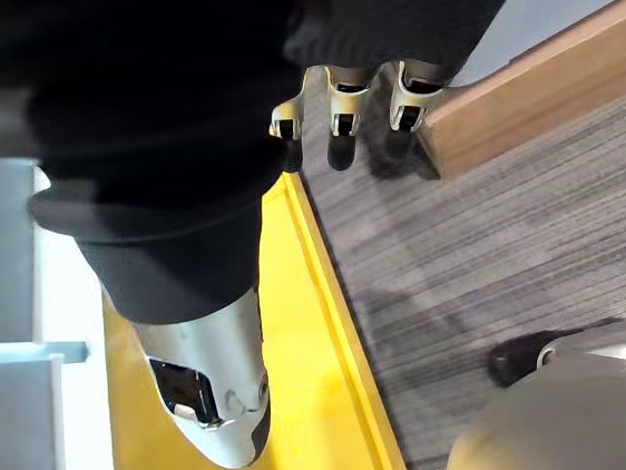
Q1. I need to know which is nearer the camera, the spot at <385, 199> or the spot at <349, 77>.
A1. the spot at <349, 77>

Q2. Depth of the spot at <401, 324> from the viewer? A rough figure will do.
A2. 0.61 meters

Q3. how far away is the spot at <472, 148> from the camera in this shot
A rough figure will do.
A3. 0.58 meters

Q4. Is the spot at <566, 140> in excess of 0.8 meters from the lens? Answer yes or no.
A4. no

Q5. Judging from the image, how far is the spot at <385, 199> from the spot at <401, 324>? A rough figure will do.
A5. 0.24 meters

